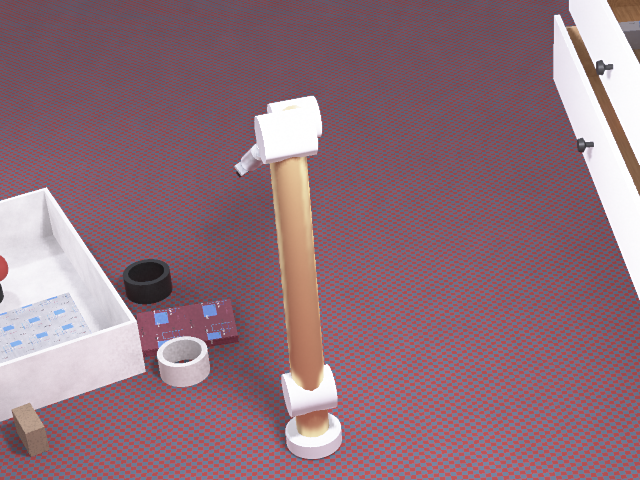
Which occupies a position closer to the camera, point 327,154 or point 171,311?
point 171,311

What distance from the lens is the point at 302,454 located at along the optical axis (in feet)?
8.11

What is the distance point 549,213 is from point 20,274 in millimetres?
1167

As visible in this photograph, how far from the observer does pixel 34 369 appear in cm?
261.4

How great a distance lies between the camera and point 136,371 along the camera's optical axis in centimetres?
272.1

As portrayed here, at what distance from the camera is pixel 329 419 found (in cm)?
251.2

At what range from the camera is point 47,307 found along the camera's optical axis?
2.81 metres

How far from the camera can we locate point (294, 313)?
232.6cm

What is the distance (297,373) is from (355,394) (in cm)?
25.2

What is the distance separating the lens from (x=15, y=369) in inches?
102.19

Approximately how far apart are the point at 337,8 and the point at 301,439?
6.523 feet

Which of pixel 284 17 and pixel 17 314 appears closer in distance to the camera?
pixel 17 314

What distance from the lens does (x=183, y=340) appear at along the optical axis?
2.73m

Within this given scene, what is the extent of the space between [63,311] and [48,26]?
164.4 cm

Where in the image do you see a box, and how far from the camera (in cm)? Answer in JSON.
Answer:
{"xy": [30, 429], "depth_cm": 251.9}

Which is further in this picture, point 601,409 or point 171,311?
point 171,311

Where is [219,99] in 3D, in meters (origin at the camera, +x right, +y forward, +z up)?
(-0.265, 3.713, 0.371)

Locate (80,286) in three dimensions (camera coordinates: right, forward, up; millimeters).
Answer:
(-510, 2997, -99)

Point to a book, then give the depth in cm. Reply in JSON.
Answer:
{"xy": [188, 323], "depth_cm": 282.9}
